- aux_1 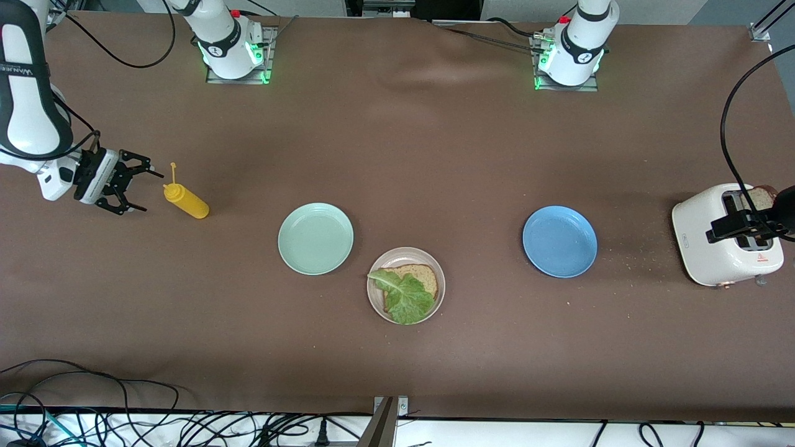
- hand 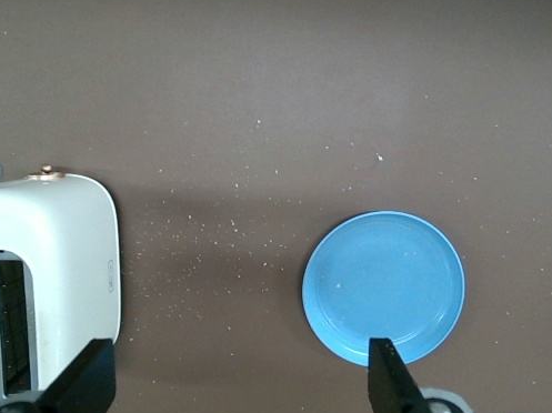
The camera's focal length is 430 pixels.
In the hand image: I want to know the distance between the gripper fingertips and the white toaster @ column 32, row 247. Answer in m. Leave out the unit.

0.286

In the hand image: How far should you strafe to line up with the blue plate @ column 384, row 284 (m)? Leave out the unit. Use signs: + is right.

+0.153

